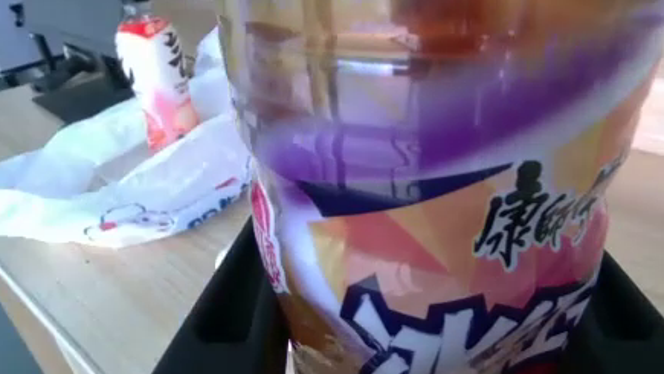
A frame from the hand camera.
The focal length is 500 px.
deeper of pixel (251, 60) and pixel (142, 327): pixel (142, 327)
camera depth of pixel (222, 124) (centimeters): 51.2
depth to pixel (125, 212) (centimeters): 46.6
pixel (222, 124) ↔ pixel (164, 141) distance (centimeters): 10.9
pixel (336, 136) z-depth (centimeters): 6.1
farther target (pixel (164, 141), pixel (330, 281)): pixel (164, 141)
true distance pixel (142, 327) to pixel (330, 281) (centimeters): 35.8
